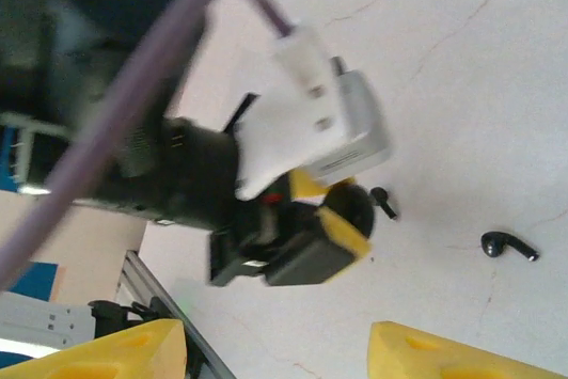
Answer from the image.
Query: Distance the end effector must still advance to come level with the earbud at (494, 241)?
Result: About 0.148 metres.
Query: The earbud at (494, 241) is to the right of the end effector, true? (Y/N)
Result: Y
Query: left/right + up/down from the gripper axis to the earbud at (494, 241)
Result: 0.136 metres to the right and 0.072 metres down.
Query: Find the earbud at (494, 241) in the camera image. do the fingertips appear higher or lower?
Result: Lower.
